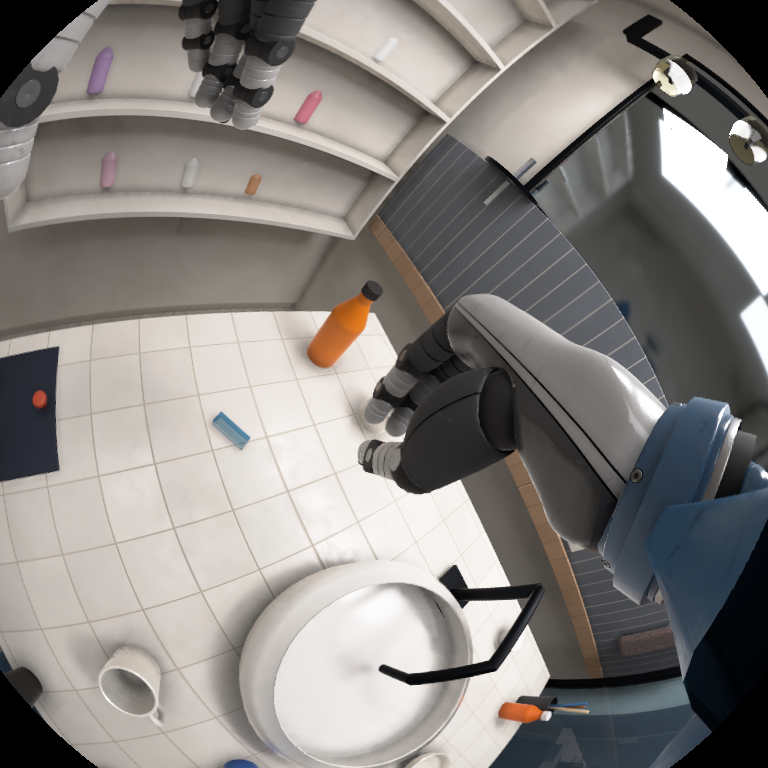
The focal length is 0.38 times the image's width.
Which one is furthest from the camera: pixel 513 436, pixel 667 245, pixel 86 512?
pixel 667 245

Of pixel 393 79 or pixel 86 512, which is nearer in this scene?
pixel 86 512

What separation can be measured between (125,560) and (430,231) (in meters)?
1.210

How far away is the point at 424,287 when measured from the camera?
1.011 meters

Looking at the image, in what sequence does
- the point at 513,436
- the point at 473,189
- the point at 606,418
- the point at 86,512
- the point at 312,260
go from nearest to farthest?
the point at 606,418 → the point at 513,436 → the point at 86,512 → the point at 473,189 → the point at 312,260

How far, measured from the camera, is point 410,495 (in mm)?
582

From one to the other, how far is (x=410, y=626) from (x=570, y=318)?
84.2 centimetres

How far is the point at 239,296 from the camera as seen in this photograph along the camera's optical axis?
1.540m

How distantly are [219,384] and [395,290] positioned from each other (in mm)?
965

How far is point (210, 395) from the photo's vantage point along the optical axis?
434mm

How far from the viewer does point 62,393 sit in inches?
9.95

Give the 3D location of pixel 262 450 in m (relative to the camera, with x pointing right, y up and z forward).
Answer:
(-0.205, -0.112, 0.448)

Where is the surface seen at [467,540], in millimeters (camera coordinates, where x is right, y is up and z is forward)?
(201, -377, 605)

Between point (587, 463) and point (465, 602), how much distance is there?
640 mm

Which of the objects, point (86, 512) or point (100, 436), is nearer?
point (86, 512)

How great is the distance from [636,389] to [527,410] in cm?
3.7

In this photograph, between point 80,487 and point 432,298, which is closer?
point 80,487

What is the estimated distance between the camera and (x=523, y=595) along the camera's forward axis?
0.358 meters

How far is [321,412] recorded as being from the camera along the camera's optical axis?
1.830 feet

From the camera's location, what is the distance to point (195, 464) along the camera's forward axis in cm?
36.7

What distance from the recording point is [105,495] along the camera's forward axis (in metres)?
0.251

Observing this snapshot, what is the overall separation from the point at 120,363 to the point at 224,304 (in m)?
1.369

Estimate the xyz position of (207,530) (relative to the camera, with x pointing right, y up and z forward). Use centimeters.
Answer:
(-25.8, -21.4, 32.9)
